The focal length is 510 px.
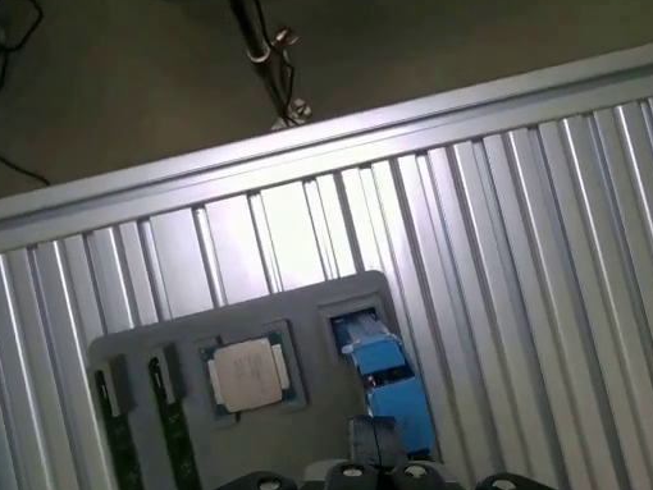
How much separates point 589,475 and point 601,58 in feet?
0.941

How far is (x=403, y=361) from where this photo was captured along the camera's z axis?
0.178 m

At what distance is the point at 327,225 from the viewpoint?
346 millimetres

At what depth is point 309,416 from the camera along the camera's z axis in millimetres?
333

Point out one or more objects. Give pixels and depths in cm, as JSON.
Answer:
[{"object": "black stand pole", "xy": [245, 27], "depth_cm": 44.8}, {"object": "disk", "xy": [383, 376], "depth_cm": 18.6}]

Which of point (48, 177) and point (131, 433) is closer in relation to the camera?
point (131, 433)

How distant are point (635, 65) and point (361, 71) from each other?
87.0 cm

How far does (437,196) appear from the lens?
34.6 centimetres

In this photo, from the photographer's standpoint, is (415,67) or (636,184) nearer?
(636,184)

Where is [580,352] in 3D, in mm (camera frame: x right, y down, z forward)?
(172, 73, 339)

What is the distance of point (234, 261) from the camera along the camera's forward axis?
0.346 metres

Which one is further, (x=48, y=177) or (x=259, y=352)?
(x=48, y=177)

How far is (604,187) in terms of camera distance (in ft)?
1.139

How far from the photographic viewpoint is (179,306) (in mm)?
346

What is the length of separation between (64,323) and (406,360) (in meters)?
0.263

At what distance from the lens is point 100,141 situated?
118.5cm

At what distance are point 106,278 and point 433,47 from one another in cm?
102.6

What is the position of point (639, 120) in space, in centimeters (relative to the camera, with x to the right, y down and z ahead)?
(21.9, -8.7, 34.6)
